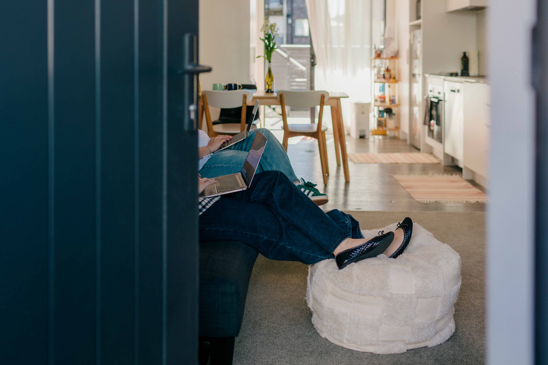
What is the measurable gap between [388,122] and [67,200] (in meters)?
6.88

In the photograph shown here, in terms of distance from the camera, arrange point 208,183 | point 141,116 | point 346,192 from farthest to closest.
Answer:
1. point 346,192
2. point 208,183
3. point 141,116

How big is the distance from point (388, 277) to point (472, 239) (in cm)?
140

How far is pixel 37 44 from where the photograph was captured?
0.88 m

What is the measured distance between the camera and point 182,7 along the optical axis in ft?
2.83

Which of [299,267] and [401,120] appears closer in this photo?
[299,267]

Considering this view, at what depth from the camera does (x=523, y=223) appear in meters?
0.65

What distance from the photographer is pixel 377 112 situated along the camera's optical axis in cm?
743

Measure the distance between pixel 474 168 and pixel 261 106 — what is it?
2909 mm

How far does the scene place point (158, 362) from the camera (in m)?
0.89

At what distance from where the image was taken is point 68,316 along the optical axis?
91 centimetres

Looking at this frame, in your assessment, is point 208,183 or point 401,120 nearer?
point 208,183

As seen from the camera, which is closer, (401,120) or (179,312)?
(179,312)

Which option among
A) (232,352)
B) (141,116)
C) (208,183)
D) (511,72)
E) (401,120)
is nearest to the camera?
(511,72)

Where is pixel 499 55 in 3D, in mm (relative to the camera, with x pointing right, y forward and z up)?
(305, 646, 171)

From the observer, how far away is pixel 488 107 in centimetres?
376

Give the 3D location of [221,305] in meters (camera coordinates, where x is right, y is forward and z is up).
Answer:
(-0.15, 1.37, -0.35)

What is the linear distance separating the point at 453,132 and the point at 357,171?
1.02 m

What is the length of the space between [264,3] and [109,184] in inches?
306

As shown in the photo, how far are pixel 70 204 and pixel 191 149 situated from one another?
247mm

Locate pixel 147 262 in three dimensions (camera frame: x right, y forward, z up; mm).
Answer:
(-232, 875, -146)

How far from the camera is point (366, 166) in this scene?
4.96 metres

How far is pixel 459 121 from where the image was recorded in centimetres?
454
